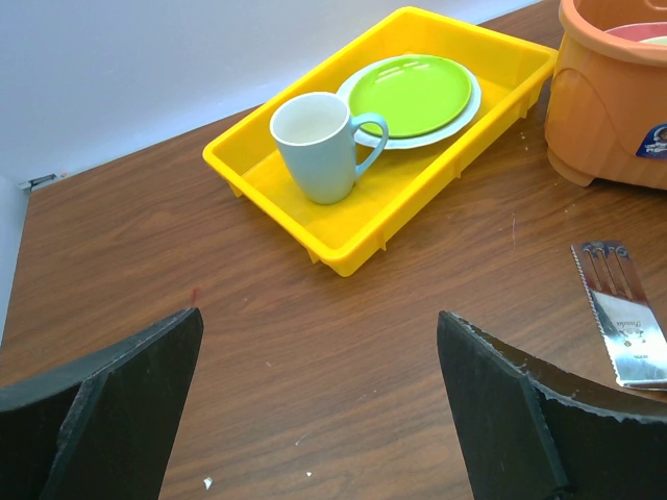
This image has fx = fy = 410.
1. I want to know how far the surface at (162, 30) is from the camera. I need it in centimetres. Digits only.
53.3
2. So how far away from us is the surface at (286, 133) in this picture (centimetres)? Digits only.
42.1
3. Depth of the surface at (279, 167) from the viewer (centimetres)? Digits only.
52.6
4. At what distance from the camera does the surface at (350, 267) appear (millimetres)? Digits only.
406
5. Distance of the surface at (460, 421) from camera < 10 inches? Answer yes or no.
Yes
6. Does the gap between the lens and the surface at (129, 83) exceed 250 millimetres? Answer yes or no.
Yes
